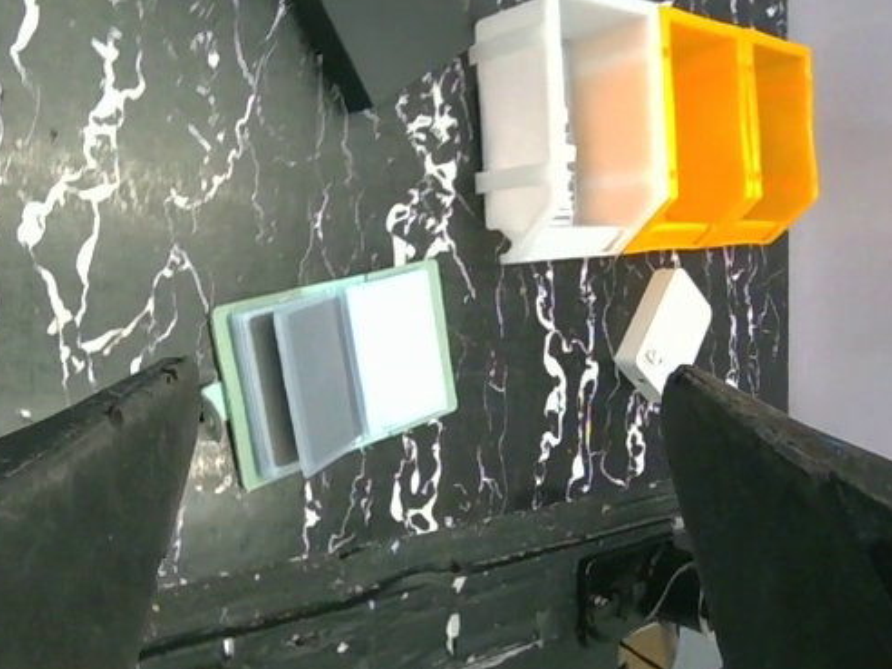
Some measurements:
From the end effector fingertips to the white bin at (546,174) it is 36.8 cm.
